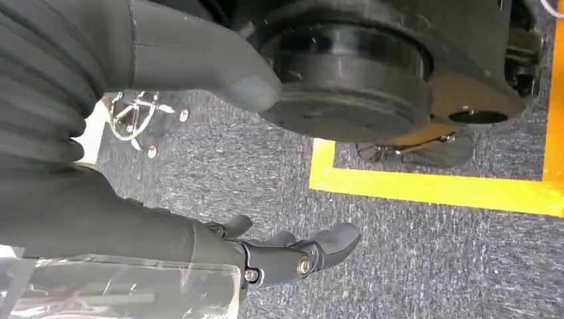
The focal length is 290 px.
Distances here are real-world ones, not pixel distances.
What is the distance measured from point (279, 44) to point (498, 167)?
1.959 feet

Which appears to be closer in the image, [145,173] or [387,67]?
[387,67]

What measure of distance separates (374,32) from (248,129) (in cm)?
78.6

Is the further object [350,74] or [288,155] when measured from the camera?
[288,155]

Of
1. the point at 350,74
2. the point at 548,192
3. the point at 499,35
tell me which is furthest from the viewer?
the point at 548,192

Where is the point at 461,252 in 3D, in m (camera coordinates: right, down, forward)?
(0.364, 0.185, 0.578)

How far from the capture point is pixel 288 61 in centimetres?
15.2

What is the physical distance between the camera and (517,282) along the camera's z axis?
53.0 cm

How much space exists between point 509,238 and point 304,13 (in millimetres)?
624

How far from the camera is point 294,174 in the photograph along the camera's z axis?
80.4 cm

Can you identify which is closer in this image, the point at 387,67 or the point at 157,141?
the point at 387,67

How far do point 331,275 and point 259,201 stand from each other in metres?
0.288

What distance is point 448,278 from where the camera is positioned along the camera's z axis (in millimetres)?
583

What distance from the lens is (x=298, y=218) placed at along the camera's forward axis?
77.5 centimetres

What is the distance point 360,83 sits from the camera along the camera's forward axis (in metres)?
0.139

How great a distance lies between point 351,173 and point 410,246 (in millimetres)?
211

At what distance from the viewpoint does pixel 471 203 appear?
0.581 m

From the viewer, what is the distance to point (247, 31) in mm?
167

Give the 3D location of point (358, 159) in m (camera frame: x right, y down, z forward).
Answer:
(0.189, -0.006, 0.713)

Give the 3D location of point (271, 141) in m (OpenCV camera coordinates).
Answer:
(-0.032, -0.059, 0.859)

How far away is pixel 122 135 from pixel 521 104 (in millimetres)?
1284

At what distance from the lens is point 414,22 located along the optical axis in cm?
14.1

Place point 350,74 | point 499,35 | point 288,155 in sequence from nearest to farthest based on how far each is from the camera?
point 350,74 → point 499,35 → point 288,155
